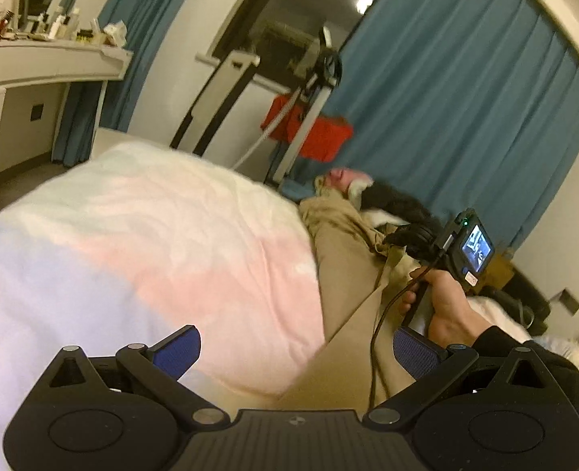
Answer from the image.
<question>Please tell me the depth of point (240, 274) as seen from the camera. [centimetres]</question>
<answer>36.5 cm</answer>
<question>More than 78 cm between the camera and point (81, 119)?</question>
<answer>yes</answer>
<question>Locate the long tan woven garment with one point.</question>
<answer>(347, 282)</answer>
